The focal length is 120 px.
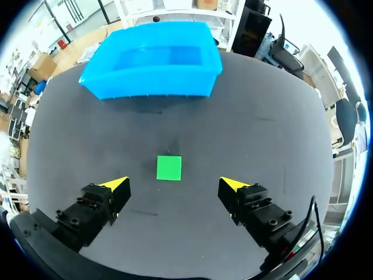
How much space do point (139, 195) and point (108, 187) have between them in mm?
102

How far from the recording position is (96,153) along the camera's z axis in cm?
17.5

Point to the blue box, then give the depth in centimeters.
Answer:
[152, 58], 22.4 centimeters

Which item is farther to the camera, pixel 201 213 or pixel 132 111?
pixel 132 111

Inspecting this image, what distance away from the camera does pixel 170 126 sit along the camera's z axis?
185 mm

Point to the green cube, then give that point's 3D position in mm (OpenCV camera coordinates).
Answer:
(170, 167), at (-12, 36, 143)

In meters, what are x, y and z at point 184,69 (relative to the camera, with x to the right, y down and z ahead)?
(0.006, -0.083, 0.136)

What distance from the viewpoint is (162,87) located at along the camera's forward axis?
0.179m

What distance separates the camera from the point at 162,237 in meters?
0.139

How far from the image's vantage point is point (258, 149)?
172mm

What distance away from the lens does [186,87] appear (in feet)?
0.579

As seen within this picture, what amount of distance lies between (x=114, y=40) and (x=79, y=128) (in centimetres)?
21.7

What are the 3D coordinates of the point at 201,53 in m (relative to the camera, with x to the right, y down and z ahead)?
(0.047, -0.183, 0.222)

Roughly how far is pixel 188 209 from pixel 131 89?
0.203 metres

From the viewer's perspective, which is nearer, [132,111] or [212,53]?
[212,53]

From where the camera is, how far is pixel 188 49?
0.230 meters

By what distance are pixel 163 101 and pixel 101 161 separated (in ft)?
0.476

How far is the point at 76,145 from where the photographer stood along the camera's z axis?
7.03 inches

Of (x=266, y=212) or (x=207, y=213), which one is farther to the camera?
(x=207, y=213)
